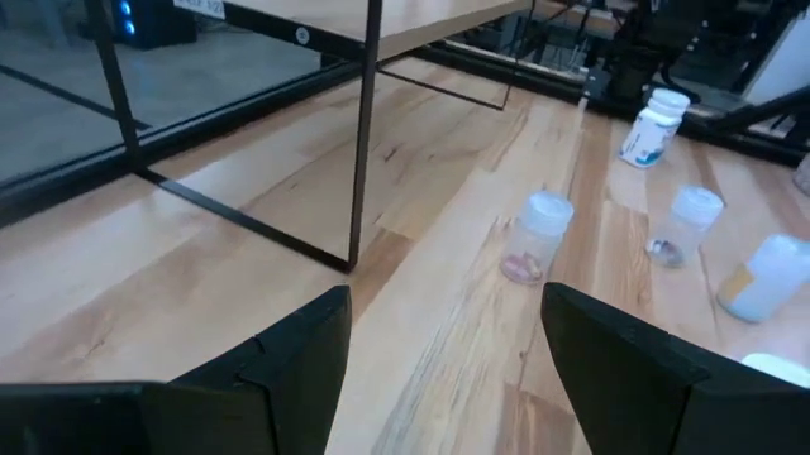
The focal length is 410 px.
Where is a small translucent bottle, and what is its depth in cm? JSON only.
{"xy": [541, 223], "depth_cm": 26.9}
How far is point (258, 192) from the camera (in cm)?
33.4
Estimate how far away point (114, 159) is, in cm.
31.4
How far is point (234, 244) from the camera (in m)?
0.282
